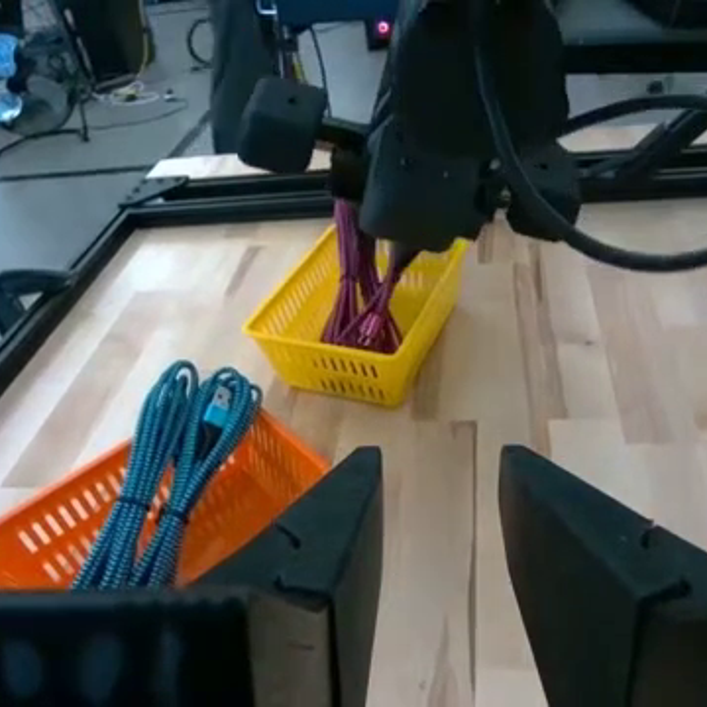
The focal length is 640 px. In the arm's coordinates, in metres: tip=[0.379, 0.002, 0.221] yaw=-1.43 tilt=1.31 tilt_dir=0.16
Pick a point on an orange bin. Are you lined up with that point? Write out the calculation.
Orange bin: at (48, 541)
Going straight down, the gripper lands: below the picture
Offset right in the picture ≈ -0.208 m
Offset up in the picture ≈ 0.143 m
Picture right, in the arm's axes = (cos(yaw), sin(yaw)) = (cos(-1.43), sin(-1.43)) = (0.140, -0.990)
Picture up, in the arm's axes = (-sin(yaw), cos(yaw)) = (0.990, 0.140)
Move = offset right * picture right + offset up * picture up = -0.208 * (0.140, -0.990) + 0.143 * (0.990, 0.140) = (0.112, 0.226) m
Target = tip + move = (0.379, 0.002) + (0.112, 0.226) = (0.491, 0.228) m
Distance to move = sqrt(0.112^2 + 0.226^2) = 0.252 m
Lined up (within 0.02 m)? 0.252 >= 0.02, so no
